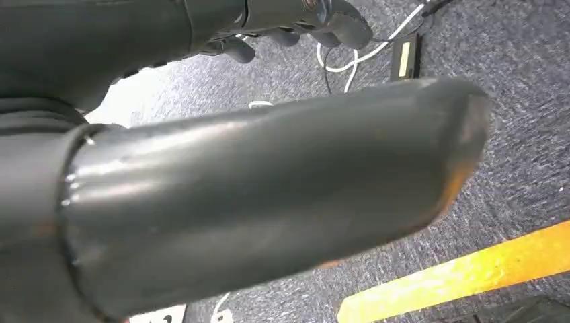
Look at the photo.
Seen from the camera, the spot at pixel (430, 21) lies further off than the spot at pixel (556, 120) by about 0.142 m.
Looking at the spot at pixel (275, 98) and the spot at pixel (167, 93), the one further back is the spot at pixel (167, 93).
The spot at pixel (459, 292) appears at a camera distance of 0.435 m.
Looking through the camera, the spot at pixel (505, 108) is about 0.429 m away.
